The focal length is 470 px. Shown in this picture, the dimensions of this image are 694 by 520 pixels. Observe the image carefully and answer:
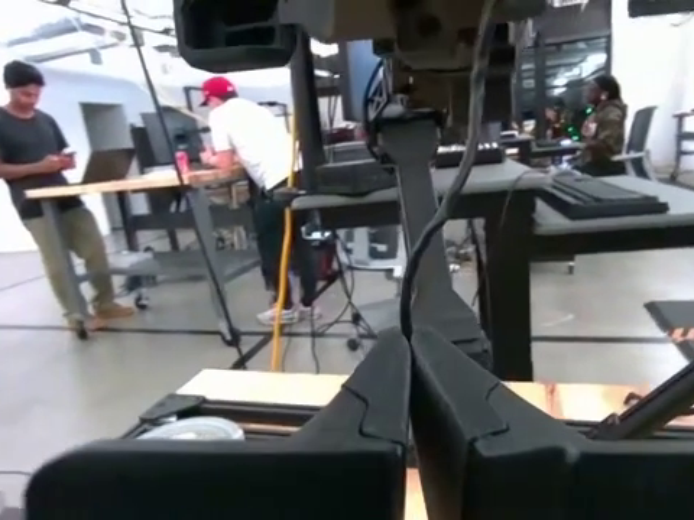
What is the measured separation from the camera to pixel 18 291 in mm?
4135

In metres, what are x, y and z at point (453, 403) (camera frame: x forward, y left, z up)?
(0.068, -0.016, -0.021)

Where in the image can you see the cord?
[446,207]

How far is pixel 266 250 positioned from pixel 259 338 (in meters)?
0.511

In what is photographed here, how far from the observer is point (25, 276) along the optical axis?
461.6 cm

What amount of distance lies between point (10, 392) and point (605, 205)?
9.115 feet

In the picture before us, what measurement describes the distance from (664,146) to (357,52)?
5.252 metres

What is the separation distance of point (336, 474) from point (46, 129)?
3.447 m

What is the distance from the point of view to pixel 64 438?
6.430ft

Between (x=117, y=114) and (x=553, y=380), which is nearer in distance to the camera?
(x=553, y=380)

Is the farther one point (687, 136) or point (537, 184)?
point (687, 136)

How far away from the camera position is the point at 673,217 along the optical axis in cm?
72.6

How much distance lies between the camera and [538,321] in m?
2.529

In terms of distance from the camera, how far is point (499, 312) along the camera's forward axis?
84.8cm

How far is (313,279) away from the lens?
2911 millimetres

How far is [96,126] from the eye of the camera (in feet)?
16.510

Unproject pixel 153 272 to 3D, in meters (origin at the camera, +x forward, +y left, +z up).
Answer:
(3.118, 1.257, -0.081)

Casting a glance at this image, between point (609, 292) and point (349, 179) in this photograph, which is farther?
point (609, 292)
